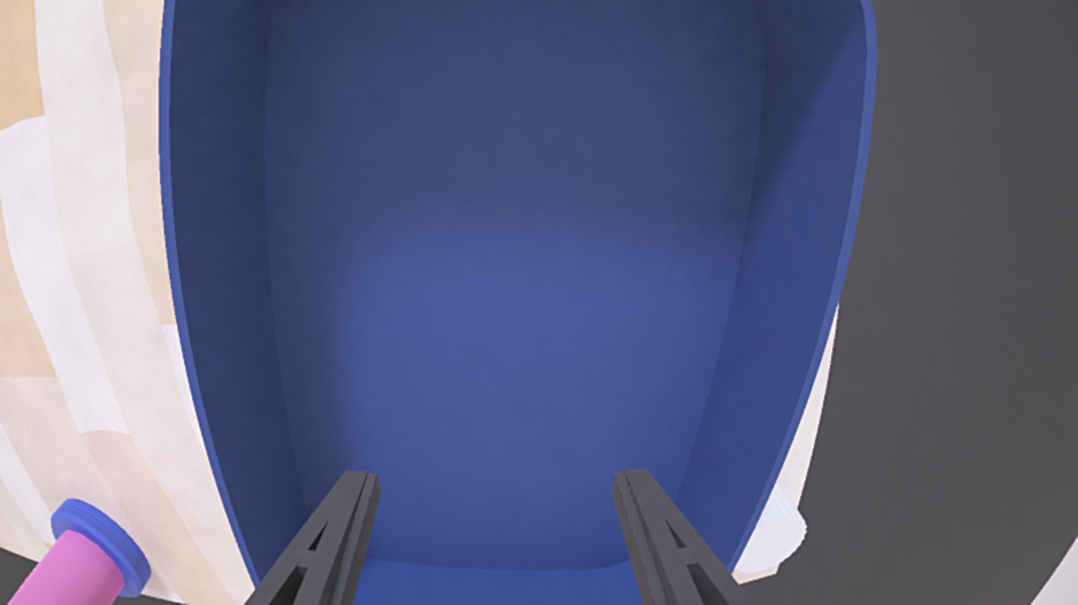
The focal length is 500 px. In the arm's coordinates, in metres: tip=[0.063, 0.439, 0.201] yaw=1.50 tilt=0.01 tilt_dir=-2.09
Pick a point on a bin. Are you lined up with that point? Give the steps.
Bin: pixel (508, 248)
Where the gripper would land: (497, 283)
Gap right in the image ≈ 0.004 m
Gap up in the image ≈ 0.014 m
Image right, in the arm's axes = (cos(yaw), sin(yaw)) = (cos(1.50), sin(1.50)) = (0.071, 0.997)
Image up, in the arm's axes = (-sin(yaw), cos(yaw)) = (-0.997, 0.071)
Move = gap right × image right + gap up × image up = 0.004 × (0.071, 0.997) + 0.014 × (-0.997, 0.071) = (-0.014, 0.005) m
Target = tip + move = (0.063, 0.439) + (-0.014, 0.005) = (0.049, 0.444) m
Length of the move = √((-0.014)² + 0.005²) = 0.015 m
Lined up (within 0.02 m)? 0.015 < 0.02, so yes
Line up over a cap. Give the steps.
Cap: pixel (773, 534)
Where the gripper would land: (497, 283)
Gap right in the image ≈ 0.143 m
Gap up in the image ≈ -0.129 m
Image right, in the arm's axes = (cos(yaw), sin(yaw)) = (cos(1.50), sin(1.50)) = (0.071, 0.997)
Image up, in the arm's axes = (-sin(yaw), cos(yaw)) = (-0.997, 0.071)
Move = gap right × image right + gap up × image up = 0.143 × (0.071, 0.997) + (-0.129) × (-0.997, 0.071) = (0.139, 0.133) m
Target = tip + move = (0.063, 0.439) + (0.139, 0.133) = (0.202, 0.572) m
Length of the move = √(0.139² + 0.133²) = 0.192 m
Lined up before the move (within 0.02 m)? 0.192 ≥ 0.02, so no
